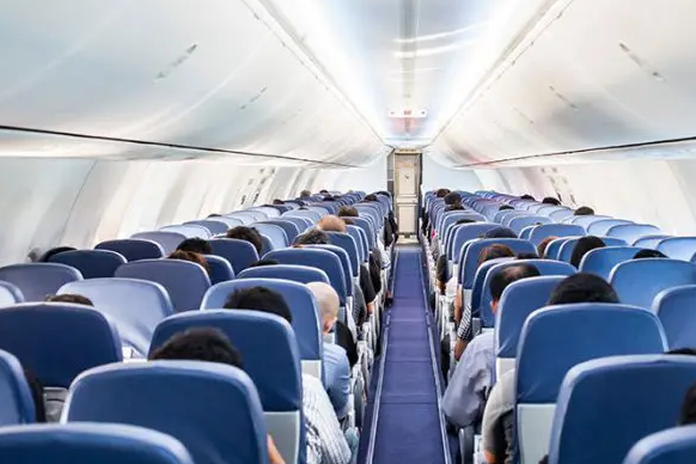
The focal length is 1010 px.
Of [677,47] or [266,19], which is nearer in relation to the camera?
[677,47]

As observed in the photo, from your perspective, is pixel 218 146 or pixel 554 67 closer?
pixel 554 67

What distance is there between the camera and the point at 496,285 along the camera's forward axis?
590cm

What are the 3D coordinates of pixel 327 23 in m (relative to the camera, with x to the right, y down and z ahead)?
(-0.18, -1.85, 9.05)

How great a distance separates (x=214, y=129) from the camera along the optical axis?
10.3 m

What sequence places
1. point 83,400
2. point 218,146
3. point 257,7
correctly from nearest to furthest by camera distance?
point 83,400
point 257,7
point 218,146

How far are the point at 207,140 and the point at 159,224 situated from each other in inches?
227

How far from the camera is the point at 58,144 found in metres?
7.02

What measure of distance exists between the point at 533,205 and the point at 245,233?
10.3m

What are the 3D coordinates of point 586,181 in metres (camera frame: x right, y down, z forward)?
(4.92, -1.05, 20.55)

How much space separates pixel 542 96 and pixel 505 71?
49 cm

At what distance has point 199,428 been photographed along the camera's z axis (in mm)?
2967

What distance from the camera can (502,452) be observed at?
15.2ft

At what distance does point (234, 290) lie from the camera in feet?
17.7

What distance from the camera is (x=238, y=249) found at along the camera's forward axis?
9038 mm

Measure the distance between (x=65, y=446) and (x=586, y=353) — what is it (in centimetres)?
248

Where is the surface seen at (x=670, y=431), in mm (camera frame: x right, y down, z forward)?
(656, 405, 2002)

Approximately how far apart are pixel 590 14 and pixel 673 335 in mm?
2121

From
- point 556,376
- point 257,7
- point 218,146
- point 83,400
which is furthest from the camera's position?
point 218,146

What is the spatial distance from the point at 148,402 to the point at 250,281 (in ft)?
9.02

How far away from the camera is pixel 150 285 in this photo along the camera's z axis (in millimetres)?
5915

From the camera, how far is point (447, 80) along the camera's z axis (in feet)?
45.4

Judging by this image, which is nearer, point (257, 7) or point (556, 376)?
point (556, 376)
